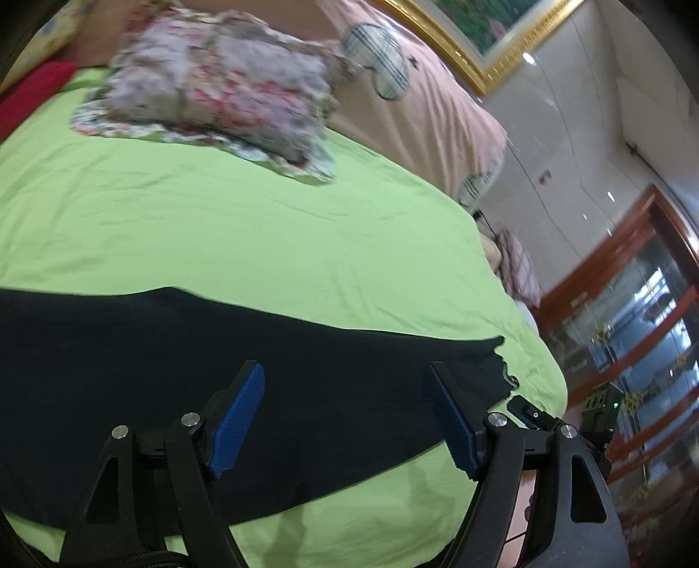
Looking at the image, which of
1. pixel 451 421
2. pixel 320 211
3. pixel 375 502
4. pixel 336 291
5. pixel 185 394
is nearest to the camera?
pixel 451 421

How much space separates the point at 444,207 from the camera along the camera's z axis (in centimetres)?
71.6

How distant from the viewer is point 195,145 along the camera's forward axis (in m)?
0.299

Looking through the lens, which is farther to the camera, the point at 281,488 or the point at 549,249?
the point at 549,249

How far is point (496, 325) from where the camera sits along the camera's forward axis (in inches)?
19.95

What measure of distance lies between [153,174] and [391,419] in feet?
1.200

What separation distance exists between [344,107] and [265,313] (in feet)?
1.578

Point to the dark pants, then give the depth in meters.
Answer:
(183, 376), 0.152 meters

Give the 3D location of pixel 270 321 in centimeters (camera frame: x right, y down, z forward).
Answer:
(-6.2, 2.3, 22.0)

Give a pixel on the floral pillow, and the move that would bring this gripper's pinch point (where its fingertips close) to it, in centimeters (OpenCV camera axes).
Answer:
(218, 91), offset (-17.9, -32.6, 14.4)

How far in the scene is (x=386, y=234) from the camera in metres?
0.452

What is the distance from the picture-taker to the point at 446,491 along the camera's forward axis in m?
0.208

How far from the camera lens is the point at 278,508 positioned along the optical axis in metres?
0.138

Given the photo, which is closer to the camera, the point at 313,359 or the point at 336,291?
the point at 313,359

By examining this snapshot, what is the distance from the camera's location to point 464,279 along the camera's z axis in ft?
1.771

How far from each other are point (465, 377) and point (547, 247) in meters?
1.752

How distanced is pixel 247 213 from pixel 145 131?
211 mm

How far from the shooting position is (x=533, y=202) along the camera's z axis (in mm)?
1253

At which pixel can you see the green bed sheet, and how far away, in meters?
(270,227), 0.306 meters

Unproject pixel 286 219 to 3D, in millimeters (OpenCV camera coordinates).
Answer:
(-74, -96, 334)
